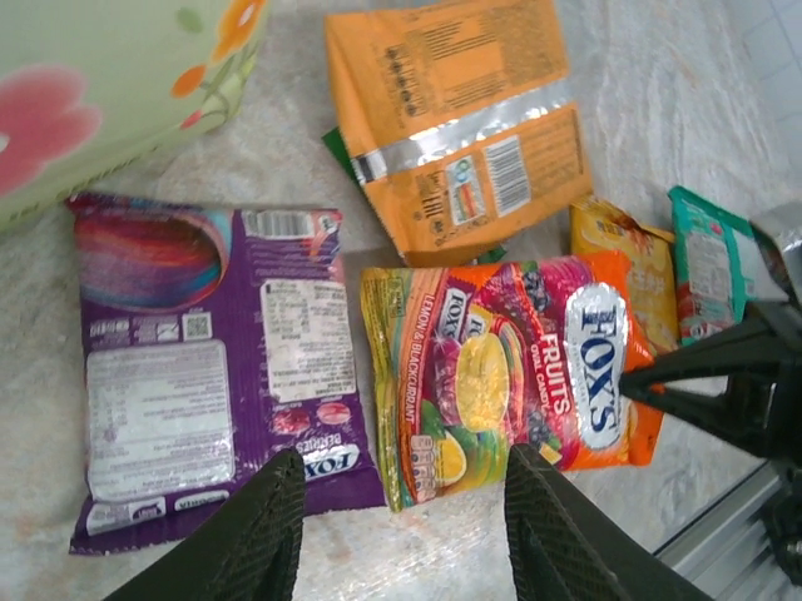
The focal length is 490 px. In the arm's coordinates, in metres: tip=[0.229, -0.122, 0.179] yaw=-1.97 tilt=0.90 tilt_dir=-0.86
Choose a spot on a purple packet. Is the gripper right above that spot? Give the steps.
Purple packet: at (207, 363)
Spot straight below the gripper: (247, 461)
Offset right in the picture ≈ -0.021 m
Offset up in the picture ≈ 0.042 m
Picture right, in the arm's axes = (cos(yaw), sin(yaw)) = (cos(-1.97), sin(-1.97)) = (-0.389, -0.921)
Picture up, in the arm's axes = (-sin(yaw), cos(yaw)) = (0.921, -0.389)
Move = offset right * picture right + offset up * picture up = -0.021 * (-0.389, -0.921) + 0.042 * (0.921, -0.389) = (0.047, 0.003) m
Goal = tip + move = (0.229, -0.122) + (0.047, 0.003) = (0.276, -0.119) m
Distance to move = sqrt(0.047^2 + 0.003^2) = 0.047 m
Lined up (within 0.02 m)? 0.047 >= 0.02, so no
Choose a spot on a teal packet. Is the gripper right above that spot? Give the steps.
Teal packet: at (702, 269)
Spot straight below the gripper: (247, 461)
Offset right in the picture ≈ 0.368 m
Offset up in the picture ≈ 0.153 m
Picture right, in the arm's axes = (cos(yaw), sin(yaw)) = (cos(-1.97), sin(-1.97)) = (-0.389, -0.921)
Picture up, in the arm's axes = (-sin(yaw), cos(yaw)) = (0.921, -0.389)
Move = offset right * picture right + offset up * picture up = 0.368 * (-0.389, -0.921) + 0.153 * (0.921, -0.389) = (-0.002, -0.398) m
Goal = tip + move = (0.229, -0.122) + (-0.002, -0.398) = (0.227, -0.520) m
Distance to move = sqrt((-0.002)^2 + (-0.398)^2) = 0.398 m
Lined up (within 0.02 m)? 0.398 >= 0.02, so no
